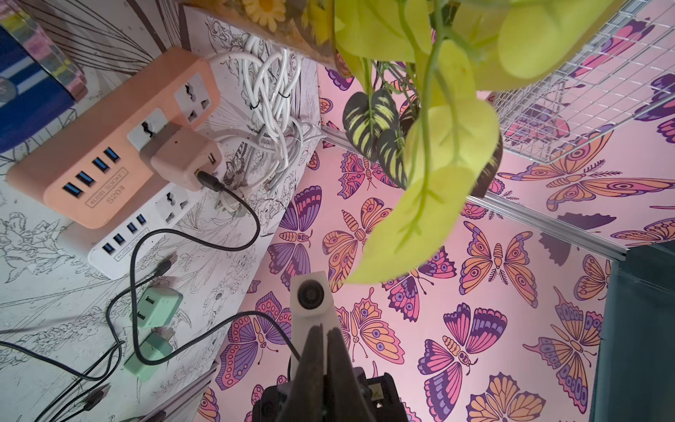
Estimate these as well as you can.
Compute the distance along the gripper's forward axis from the finger tips to the pink adapter at (183, 157).

121 millimeters

Estimate the vertical offset, in the gripper's frame, from the end-effector axis to the orange power strip at (109, 157).

up by 41 millimeters

Tool tip moves 250 millimeters along its heading. Still short of the orange power strip at (109, 157) afterwards?

no

Does reaching the pink adapter at (183, 157) mean moving the hand left or right?

left

